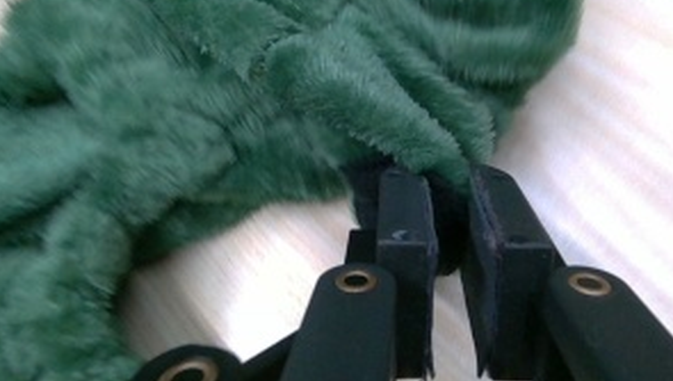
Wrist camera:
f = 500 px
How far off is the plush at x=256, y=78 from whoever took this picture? 10.5 centimeters
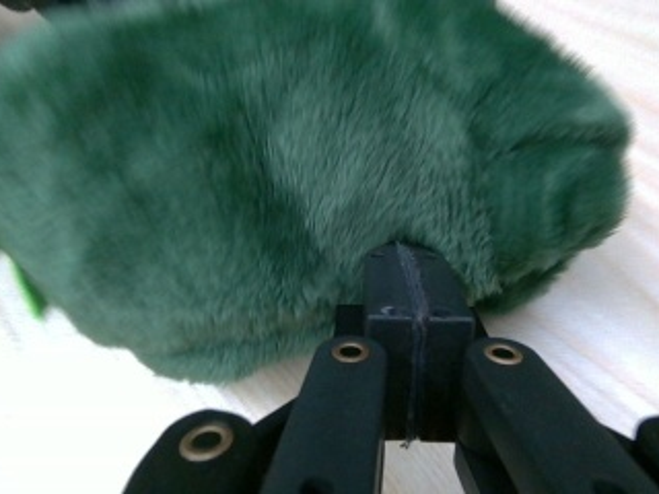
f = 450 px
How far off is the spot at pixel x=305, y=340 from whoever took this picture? 10.0 centimeters
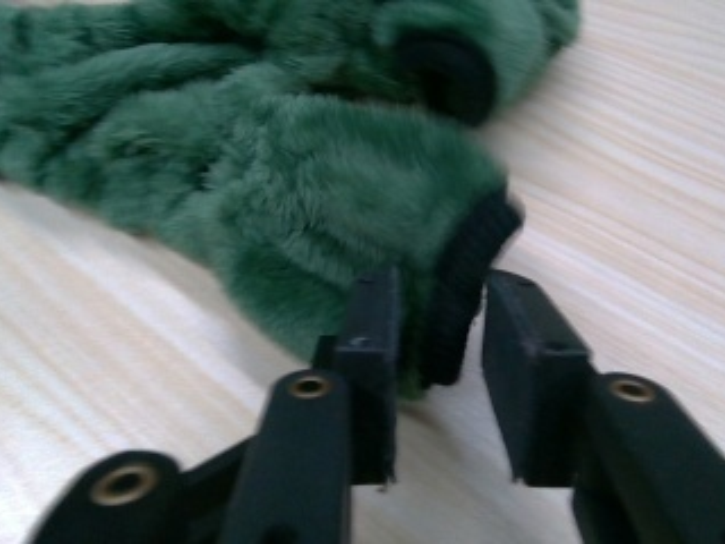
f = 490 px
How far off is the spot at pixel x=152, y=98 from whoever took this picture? 16.2 centimeters
